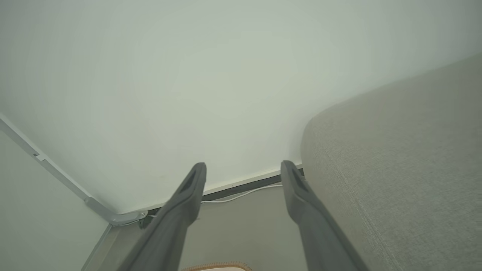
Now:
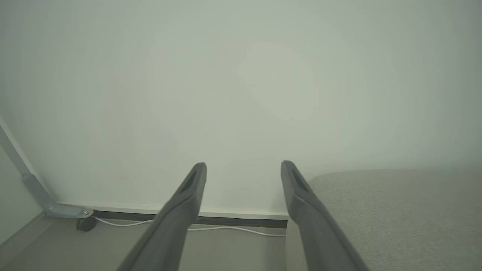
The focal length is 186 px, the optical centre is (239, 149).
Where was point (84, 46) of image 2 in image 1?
[95, 79]
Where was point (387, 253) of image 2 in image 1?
[366, 145]
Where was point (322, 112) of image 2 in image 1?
[302, 62]
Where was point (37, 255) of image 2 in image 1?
[118, 256]
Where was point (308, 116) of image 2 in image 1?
[291, 70]
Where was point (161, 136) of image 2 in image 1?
[179, 130]
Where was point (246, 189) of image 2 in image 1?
[262, 151]
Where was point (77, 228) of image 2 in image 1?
[140, 227]
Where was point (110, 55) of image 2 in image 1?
[117, 78]
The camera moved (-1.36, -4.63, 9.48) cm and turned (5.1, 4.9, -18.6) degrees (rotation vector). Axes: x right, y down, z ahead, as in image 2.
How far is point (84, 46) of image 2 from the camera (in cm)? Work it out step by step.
Same point in image 1: (95, 79)
Lens distortion: too large to triangulate
Depth by eye ≈ 46.0 cm
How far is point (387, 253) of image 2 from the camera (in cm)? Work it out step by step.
Same point in image 1: (366, 145)
Lens distortion: too large to triangulate
Depth by eye ≈ 22.1 cm
